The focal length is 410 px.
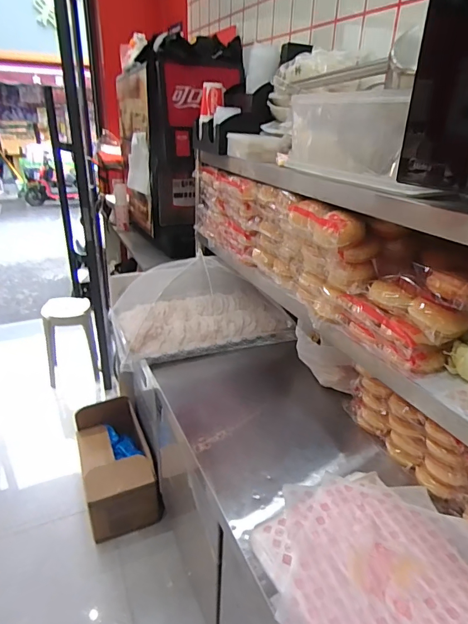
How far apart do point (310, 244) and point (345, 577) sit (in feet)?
2.01

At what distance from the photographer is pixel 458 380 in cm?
69.2

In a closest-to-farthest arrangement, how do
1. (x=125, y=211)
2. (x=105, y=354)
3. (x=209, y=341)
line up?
(x=209, y=341) < (x=125, y=211) < (x=105, y=354)

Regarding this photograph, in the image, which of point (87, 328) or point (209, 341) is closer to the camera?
point (209, 341)

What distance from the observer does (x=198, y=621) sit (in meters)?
1.30

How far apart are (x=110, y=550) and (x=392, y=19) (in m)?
1.84

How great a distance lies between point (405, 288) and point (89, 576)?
57.97 inches

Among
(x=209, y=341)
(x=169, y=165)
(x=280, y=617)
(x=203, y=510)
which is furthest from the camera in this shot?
(x=169, y=165)

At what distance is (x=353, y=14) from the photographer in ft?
3.43

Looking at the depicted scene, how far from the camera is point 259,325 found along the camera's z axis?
54.79 inches

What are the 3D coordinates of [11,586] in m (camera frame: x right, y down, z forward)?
(-0.793, 0.979, 1.463)

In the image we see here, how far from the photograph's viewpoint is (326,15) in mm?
1141

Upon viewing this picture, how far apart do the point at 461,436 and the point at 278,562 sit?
364 mm

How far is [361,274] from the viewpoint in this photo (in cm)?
80.2

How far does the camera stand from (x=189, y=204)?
69.70 inches

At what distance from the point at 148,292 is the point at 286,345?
19.89 inches

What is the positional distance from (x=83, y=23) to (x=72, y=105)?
44.13 inches

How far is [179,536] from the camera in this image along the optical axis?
4.793 feet

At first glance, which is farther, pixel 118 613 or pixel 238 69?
pixel 238 69

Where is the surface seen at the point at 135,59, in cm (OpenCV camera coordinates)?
(-38.3, -97.6, 159.0)

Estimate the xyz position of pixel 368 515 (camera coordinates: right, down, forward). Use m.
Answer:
(0.252, 0.381, 0.769)

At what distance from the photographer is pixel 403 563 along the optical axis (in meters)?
0.69

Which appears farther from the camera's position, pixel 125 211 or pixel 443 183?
pixel 443 183
